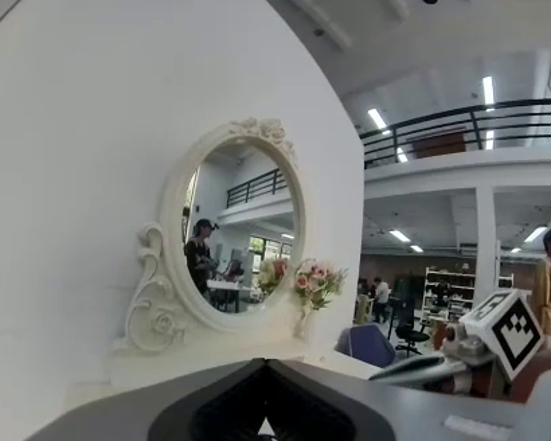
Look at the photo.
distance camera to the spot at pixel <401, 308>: 3242 millimetres
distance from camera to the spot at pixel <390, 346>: 1038 millimetres
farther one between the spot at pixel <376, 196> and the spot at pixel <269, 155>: The spot at pixel <376, 196>
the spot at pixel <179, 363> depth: 372 millimetres
